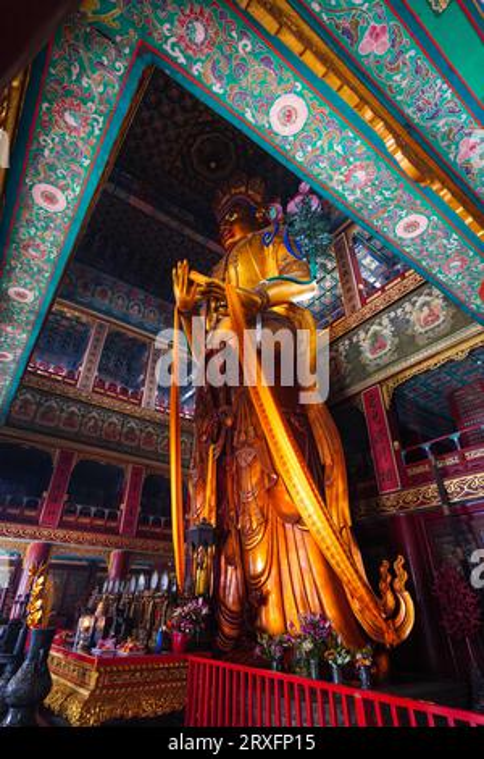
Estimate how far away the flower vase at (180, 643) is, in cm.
334.0
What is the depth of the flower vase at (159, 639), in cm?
333.6
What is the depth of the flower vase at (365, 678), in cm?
276.4
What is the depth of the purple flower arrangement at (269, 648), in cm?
327.7
